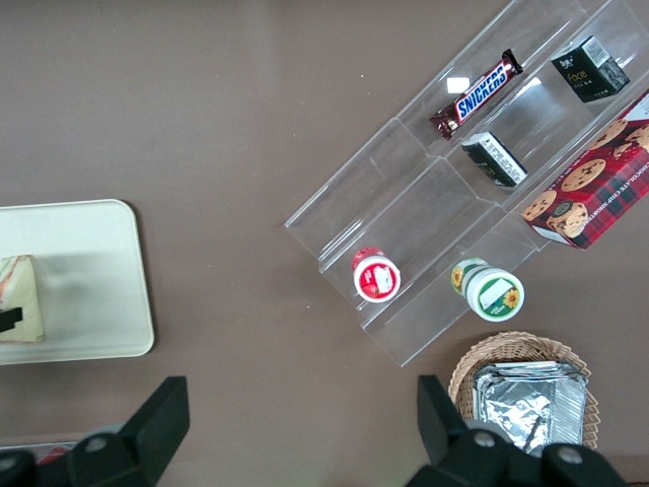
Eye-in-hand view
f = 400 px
Which is further into the scene, the point at column 352, row 160 or the point at column 368, row 253?
Options: the point at column 368, row 253 | the point at column 352, row 160

the point at column 352, row 160

Under 270 mm from the camera, the point at column 472, row 83?
Options: Yes | No

No

how far away is the point at column 166, row 42 from the camera in this shot
Options: 565 mm | 402 mm

565 mm

